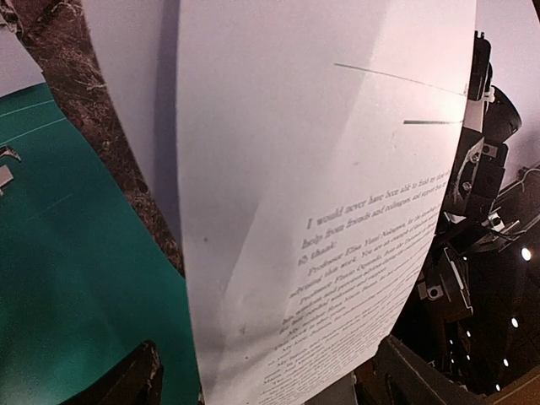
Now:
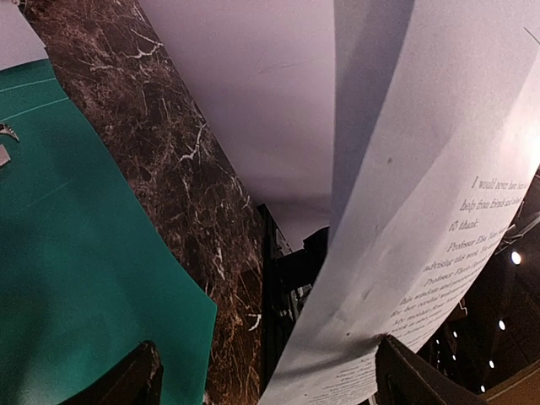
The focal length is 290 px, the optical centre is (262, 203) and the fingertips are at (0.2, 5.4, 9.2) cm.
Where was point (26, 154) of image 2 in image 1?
[28, 172]
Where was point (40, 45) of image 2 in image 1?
[37, 69]
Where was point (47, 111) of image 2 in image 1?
[46, 132]
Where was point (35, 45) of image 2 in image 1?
[33, 69]
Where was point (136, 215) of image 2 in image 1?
[132, 225]
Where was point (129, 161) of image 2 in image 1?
[126, 174]
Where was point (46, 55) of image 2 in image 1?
[44, 78]
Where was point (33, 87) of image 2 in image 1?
[32, 110]
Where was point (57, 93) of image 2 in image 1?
[55, 114]
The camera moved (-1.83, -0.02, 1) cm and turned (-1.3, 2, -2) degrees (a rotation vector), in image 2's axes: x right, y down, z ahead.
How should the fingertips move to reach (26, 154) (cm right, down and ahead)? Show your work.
Match in image 1: (28, 172)
Lens distortion: too large to triangulate
Depth by eye: about 13.0 cm
Right of the camera: about -14.0 cm
Down from the camera: about -2.9 cm
From the fingertips = (right, down, depth) - fingertips = (-14.0, -2.9, 13.0) - (0.2, 5.4, 9.2) = (-14.2, -8.3, 3.8) cm
Between the fingers? no
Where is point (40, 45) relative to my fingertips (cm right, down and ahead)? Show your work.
Match in image 1: (37, 69)
Lens distortion: too large to triangulate
Depth by eye: about 14.7 cm
Right of the camera: about -16.4 cm
Down from the camera: about -11.7 cm
From the fingertips = (right, down, depth) - fingertips = (-16.4, -11.7, 14.7) - (0.2, 5.4, 9.2) = (-16.6, -17.1, 5.5) cm
Between the fingers? no
